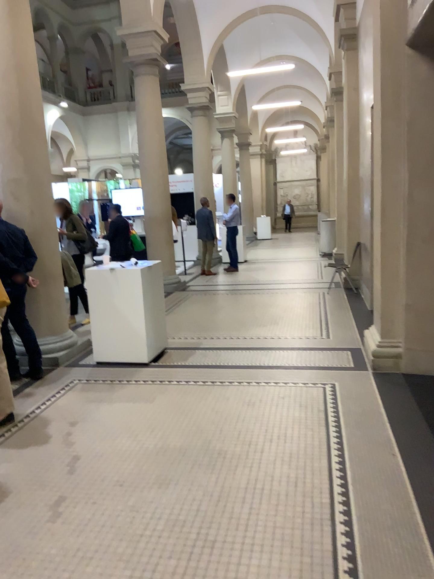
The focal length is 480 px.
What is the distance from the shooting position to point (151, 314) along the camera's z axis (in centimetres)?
499

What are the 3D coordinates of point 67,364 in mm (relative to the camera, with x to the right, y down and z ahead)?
(-1557, 791, 4992)

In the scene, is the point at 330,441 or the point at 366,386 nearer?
the point at 330,441

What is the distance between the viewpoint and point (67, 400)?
4070mm

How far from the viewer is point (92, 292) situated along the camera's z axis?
4.89m

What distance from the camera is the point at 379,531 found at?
2.24 meters

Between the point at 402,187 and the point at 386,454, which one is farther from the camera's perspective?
the point at 402,187

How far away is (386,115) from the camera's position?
158 inches

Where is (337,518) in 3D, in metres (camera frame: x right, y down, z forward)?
(0.58, 1.12, 2.35)

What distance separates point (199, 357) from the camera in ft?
16.3

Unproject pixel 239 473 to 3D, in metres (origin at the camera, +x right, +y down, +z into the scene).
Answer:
(0.13, 1.07, 2.79)

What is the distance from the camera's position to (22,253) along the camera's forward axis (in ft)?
14.9

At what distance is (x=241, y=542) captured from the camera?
7.26ft

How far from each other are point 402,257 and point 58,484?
3.14 meters

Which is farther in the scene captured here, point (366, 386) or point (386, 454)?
point (366, 386)

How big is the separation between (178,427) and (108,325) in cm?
179

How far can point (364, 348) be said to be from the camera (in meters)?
4.77

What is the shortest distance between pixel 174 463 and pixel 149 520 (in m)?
0.54

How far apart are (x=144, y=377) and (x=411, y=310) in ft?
8.10

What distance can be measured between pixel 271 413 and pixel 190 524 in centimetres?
133

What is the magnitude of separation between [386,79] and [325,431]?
2.86 m

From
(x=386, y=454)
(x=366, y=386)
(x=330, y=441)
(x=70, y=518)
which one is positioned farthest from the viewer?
(x=366, y=386)

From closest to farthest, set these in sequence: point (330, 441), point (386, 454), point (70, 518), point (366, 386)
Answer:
point (70, 518) < point (386, 454) < point (330, 441) < point (366, 386)
